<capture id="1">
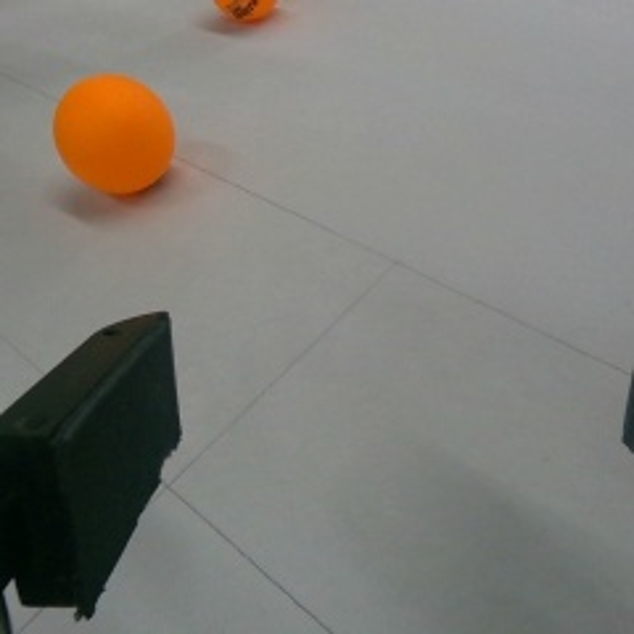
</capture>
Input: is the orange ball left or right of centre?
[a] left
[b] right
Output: a
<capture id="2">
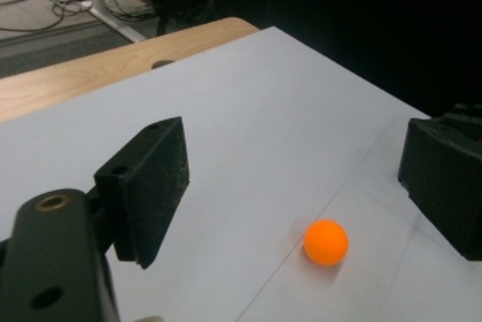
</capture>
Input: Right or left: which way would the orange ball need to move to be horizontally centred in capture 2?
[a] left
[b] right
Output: a
